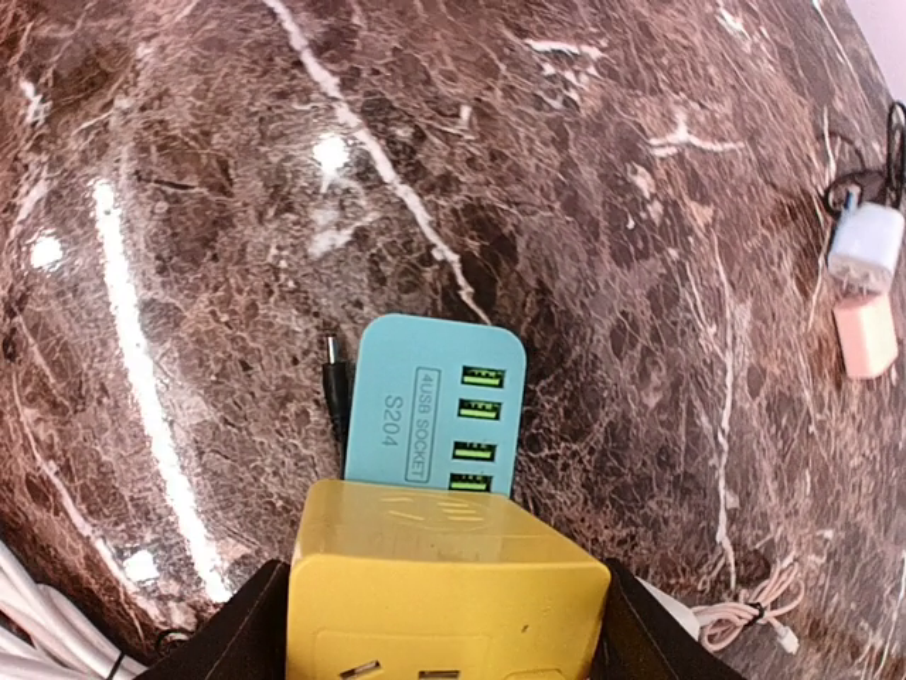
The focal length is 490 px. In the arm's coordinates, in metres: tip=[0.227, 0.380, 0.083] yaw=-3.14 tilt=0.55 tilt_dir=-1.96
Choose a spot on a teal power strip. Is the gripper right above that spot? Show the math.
Teal power strip: pixel (439, 388)
Where the gripper would land: (441, 588)
Error right in the image ≈ 0.010 m
Error up in the image ≈ 0.041 m
Image right, in the arm's axes = (cos(yaw), sin(yaw)) = (cos(-3.14), sin(-3.14)) = (-1.000, -0.002)
Image up, in the arm's axes = (-sin(yaw), cos(yaw)) = (0.002, -1.000)
Move = error right × image right + error up × image up = 0.010 × (-1.000, -0.002) + 0.041 × (0.002, -1.000) = (-0.010, -0.041) m
New position = tip + move = (0.227, 0.380) + (-0.010, -0.041) = (0.217, 0.339) m
Length of the move = √((-0.010)² + (-0.041)²) = 0.042 m
Lined up (within 0.02 m)? 0.042 ≥ 0.02, so no
